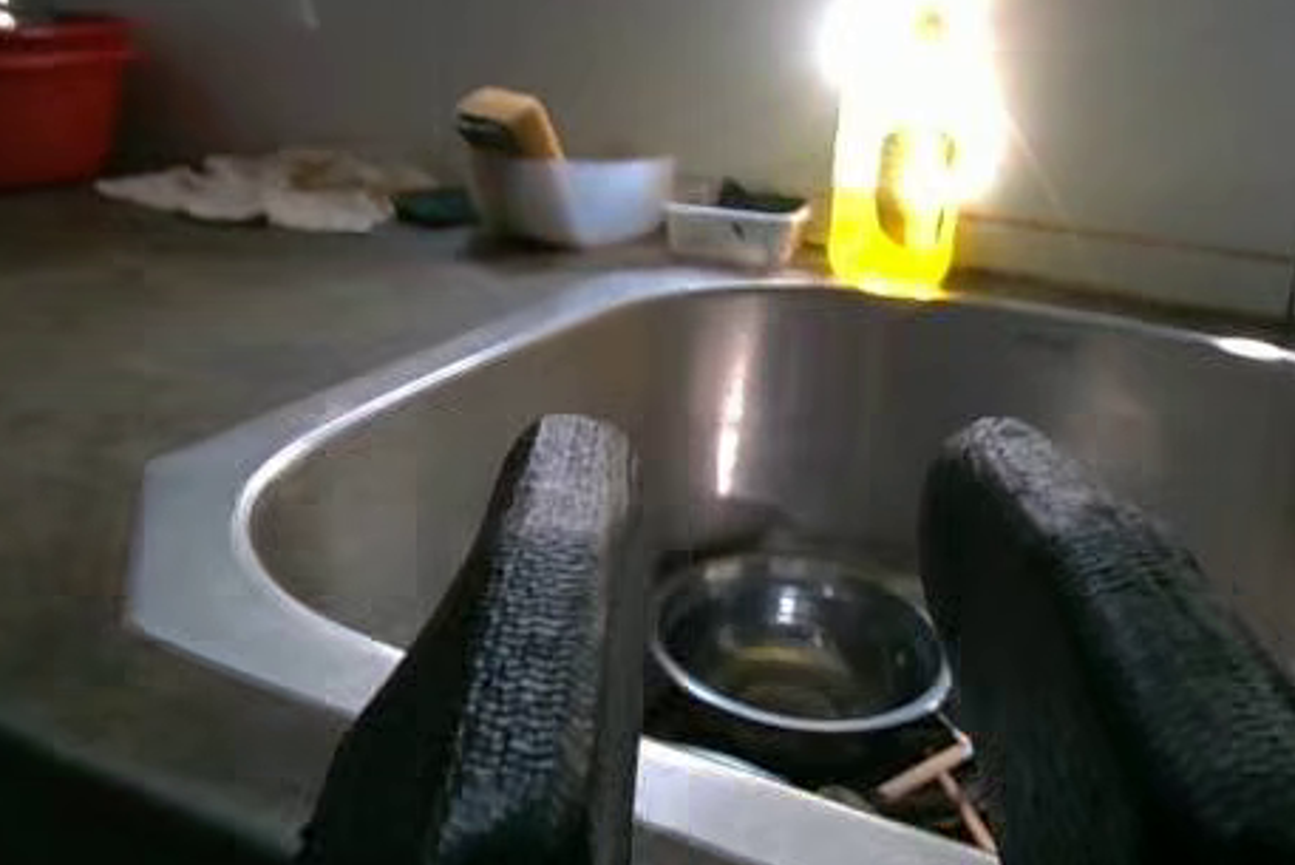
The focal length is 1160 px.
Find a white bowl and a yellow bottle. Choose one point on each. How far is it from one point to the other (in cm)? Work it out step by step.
White bowl: at (573, 194), depth ≈ 68.7 cm
Yellow bottle: at (896, 182), depth ≈ 65.5 cm
Gap in the image plane ≈ 18.7 cm
Depth gap = 68.7 − 65.5 = 3.2 cm
Straight-line distance = √(gap in the image plane² + depth gap²) = √(18.7² + 3.2²) = 19.0 cm
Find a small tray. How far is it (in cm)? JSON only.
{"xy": [735, 222], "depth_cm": 68.7}
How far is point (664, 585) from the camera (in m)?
0.63
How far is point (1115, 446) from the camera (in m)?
0.64
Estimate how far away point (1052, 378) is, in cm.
65.1
